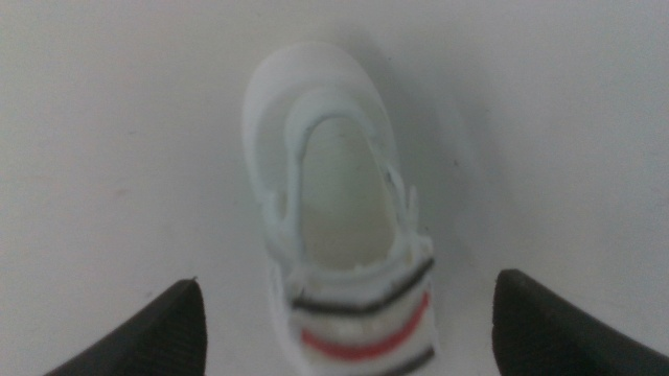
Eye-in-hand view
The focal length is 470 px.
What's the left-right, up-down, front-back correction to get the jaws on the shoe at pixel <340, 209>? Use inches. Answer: 0.1 inches left, 0.1 inches up and 1.9 inches forward
